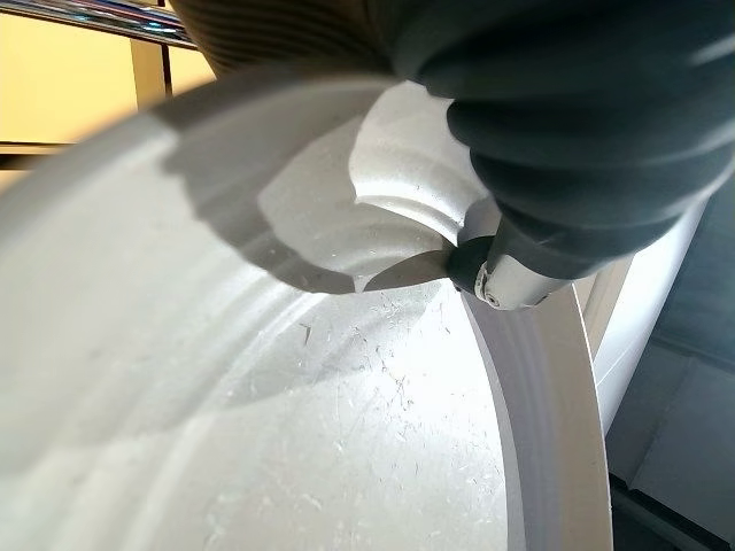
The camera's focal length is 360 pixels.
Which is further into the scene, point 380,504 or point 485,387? Point 485,387.
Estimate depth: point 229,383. Approx. 9.4 cm.
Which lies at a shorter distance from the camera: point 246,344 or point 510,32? Point 510,32.
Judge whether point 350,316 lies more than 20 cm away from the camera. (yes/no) No.
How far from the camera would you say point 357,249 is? Approx. 10.6 cm.
